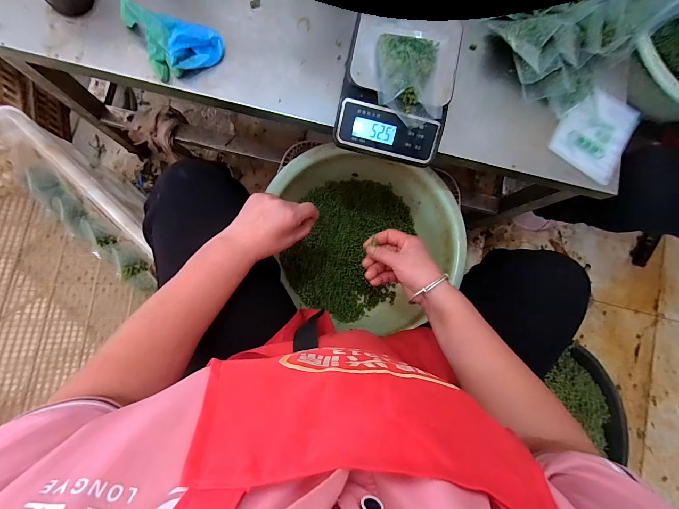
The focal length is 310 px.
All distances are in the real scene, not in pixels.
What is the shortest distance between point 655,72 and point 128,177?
3.862 ft

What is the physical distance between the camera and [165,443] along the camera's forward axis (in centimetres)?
16.8

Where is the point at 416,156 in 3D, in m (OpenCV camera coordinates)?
(0.112, -0.143, 0.449)

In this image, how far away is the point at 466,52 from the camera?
0.50m

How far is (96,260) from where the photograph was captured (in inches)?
23.85

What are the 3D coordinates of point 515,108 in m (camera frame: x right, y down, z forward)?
(0.277, -0.229, 0.486)

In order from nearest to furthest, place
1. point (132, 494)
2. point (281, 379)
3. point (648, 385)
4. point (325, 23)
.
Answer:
point (132, 494) → point (281, 379) → point (325, 23) → point (648, 385)

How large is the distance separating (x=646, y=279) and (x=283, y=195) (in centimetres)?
121.8

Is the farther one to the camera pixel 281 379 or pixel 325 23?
pixel 325 23

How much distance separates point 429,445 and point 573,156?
514 millimetres

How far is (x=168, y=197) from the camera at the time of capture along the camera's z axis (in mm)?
390

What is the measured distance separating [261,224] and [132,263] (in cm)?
35.3

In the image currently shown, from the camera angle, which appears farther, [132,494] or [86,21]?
[86,21]

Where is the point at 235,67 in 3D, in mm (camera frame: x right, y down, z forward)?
(-152, -273, 450)

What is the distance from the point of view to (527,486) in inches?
6.60

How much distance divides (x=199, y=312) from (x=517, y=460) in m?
0.30

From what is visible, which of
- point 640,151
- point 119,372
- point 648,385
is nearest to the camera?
point 119,372

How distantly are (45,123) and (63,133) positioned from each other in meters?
0.06

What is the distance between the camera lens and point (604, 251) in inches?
38.90

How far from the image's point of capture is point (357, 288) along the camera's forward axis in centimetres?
67.4

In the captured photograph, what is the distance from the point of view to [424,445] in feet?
0.57

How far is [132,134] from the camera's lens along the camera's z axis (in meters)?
0.65
